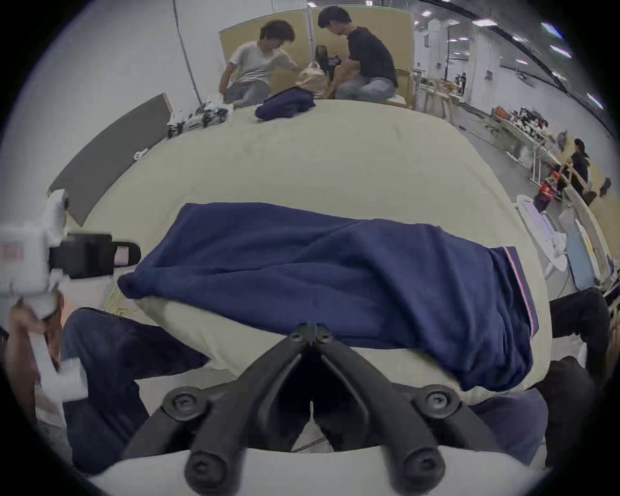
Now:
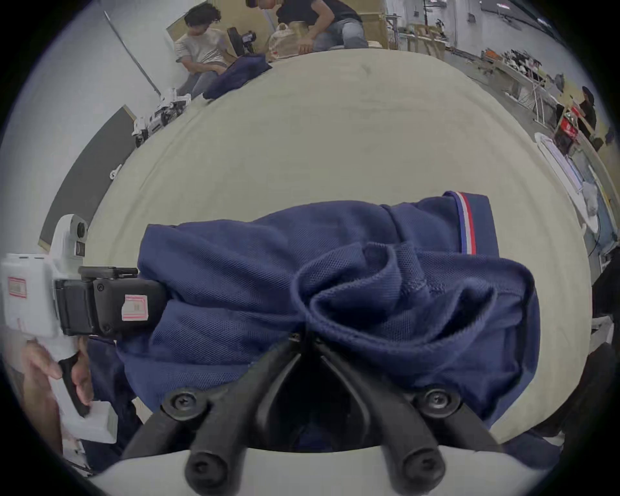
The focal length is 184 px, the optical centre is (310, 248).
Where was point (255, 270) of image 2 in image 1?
[360, 251]
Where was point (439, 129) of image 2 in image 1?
[445, 193]
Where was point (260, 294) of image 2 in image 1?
[360, 264]
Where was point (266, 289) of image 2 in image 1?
[365, 261]
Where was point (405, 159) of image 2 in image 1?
[423, 210]
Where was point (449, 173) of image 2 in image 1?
[446, 222]
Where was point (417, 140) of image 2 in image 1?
[431, 200]
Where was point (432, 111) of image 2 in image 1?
[442, 180]
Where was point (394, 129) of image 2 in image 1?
[418, 190]
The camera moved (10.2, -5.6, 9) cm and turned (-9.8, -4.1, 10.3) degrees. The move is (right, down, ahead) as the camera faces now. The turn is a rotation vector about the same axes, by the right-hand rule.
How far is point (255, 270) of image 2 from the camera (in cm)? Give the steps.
In image 1: (360, 251)
Lens distortion: small
Corrected for the turn = (360, 251) rotated by (9.8, 4.1, -10.3) degrees = (372, 209)
Shift in x = 372 - 255 = 117 px
Pixels from centre = 372 - 310 = 62 px
Depth = (focal length * move right - pixels from centre * move ahead) / shift = (184 * 10.2 - 62 * 9) / 117 = (1876.8 - 558) / 117 = 1318.8 / 117 = 11.3 cm
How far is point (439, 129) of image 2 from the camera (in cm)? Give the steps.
In image 1: (445, 193)
Lens distortion: too large to triangulate
Depth by eye ~ 16.2 cm
